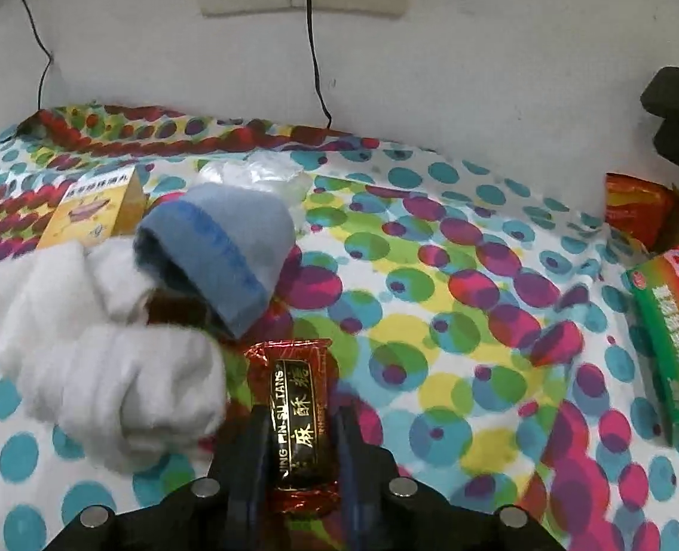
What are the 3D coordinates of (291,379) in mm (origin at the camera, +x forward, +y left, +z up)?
(111, 15, -32)

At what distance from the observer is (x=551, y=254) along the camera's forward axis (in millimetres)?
210

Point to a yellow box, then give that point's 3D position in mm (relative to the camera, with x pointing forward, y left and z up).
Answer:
(94, 208), at (168, 133, 42)

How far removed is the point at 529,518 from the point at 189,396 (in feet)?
0.318

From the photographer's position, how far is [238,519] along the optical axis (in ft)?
0.206

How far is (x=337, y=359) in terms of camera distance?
14.5cm

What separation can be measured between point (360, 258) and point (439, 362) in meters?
0.070

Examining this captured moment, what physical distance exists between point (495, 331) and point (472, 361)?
0.023m

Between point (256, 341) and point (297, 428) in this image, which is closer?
point (297, 428)

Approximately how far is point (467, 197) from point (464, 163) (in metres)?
0.044

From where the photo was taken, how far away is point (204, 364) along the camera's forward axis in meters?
0.106

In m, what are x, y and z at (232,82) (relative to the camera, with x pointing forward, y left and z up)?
(0.291, 0.090, 0.179)

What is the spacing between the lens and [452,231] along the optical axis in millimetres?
214

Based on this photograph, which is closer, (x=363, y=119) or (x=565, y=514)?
(x=565, y=514)

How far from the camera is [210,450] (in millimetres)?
112

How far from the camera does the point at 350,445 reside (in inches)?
3.59

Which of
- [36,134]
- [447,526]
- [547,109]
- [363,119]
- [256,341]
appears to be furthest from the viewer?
[36,134]

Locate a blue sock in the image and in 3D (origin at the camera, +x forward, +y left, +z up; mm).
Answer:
[220, 254], at (121, 40, 8)

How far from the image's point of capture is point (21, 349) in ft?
0.302
